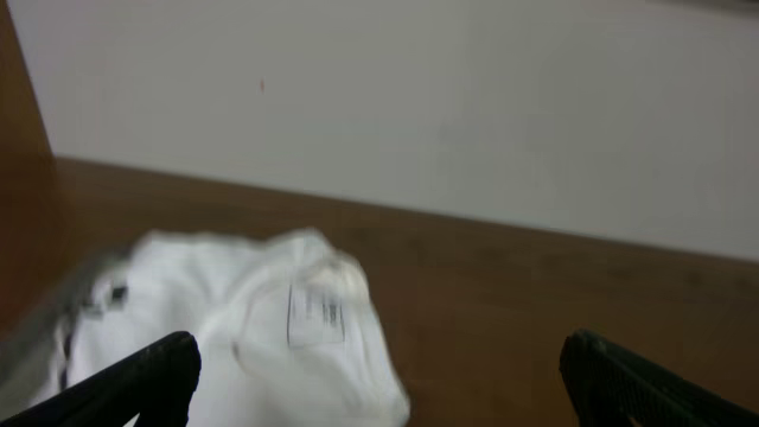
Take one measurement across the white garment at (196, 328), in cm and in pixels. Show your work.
Real size ≈ 18.5 cm
Endpoints: (76, 329), (379, 327)
Apparent size = √((379 - 76)² + (329 - 327)²) = 303 px
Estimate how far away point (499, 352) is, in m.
0.410
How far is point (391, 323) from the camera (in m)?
0.424
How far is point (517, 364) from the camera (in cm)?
39.9
